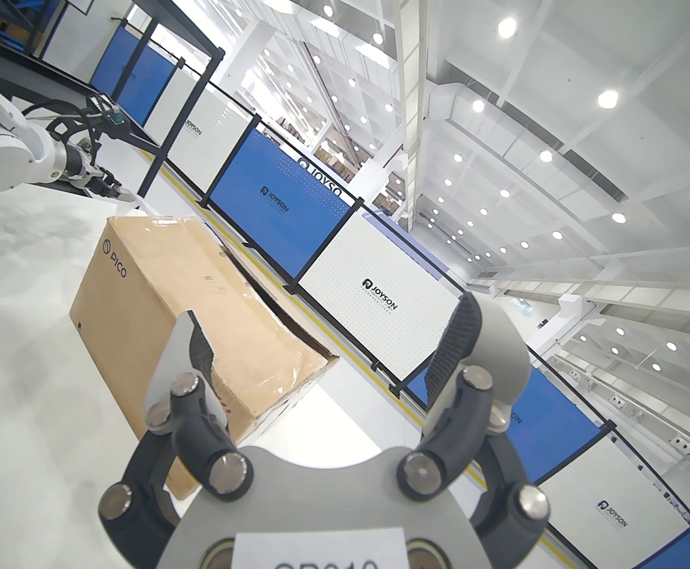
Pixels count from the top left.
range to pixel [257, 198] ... 278 centimeters
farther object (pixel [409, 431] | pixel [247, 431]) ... pixel [409, 431]
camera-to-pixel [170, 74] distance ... 269 centimeters
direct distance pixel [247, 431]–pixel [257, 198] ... 286 centimeters
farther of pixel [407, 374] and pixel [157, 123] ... pixel [157, 123]
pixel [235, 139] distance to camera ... 273 centimeters
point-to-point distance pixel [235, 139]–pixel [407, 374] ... 300 centimeters
